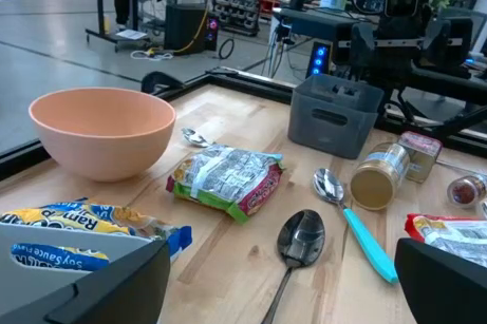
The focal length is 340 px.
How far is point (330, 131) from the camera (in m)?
0.529
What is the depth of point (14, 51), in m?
3.677
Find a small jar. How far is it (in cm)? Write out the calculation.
Location: (469, 189)
Edges: (463, 176), (475, 205)
Size in pixels = √((475 - 463)² + (205 - 176)²) = 31 px
Real size ≈ 4.2 cm
Distance from the camera = focal length · real size / size in pixels = 340 · 4.2 / 31 = 46.1 cm
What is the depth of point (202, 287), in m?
0.286
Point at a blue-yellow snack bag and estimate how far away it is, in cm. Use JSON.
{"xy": [82, 215], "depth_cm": 24.5}
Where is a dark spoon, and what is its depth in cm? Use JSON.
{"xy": [300, 241], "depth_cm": 33.5}
